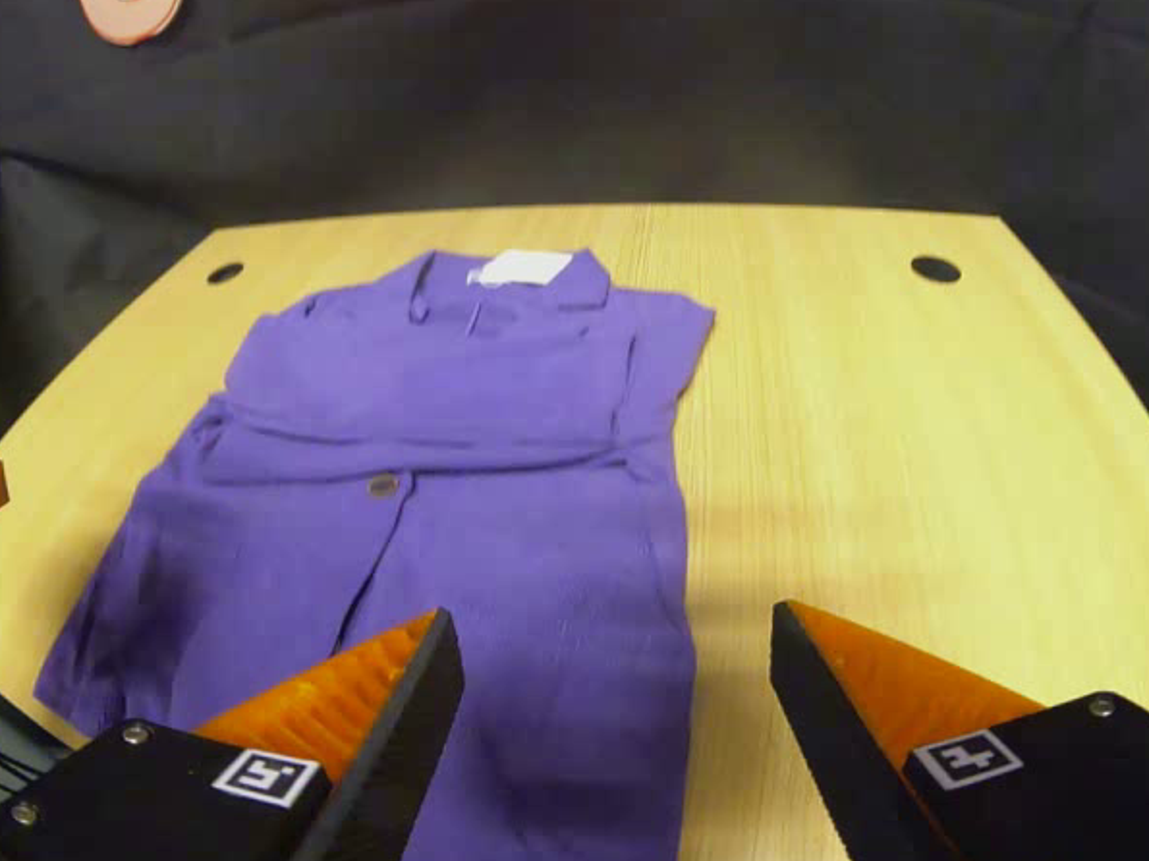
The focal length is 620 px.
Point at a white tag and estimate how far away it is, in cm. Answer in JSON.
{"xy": [524, 267], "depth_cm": 60.0}
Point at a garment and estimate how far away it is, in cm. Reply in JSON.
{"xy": [421, 464], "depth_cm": 37.0}
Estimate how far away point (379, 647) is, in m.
0.123
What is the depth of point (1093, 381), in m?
0.409
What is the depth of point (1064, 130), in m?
0.501
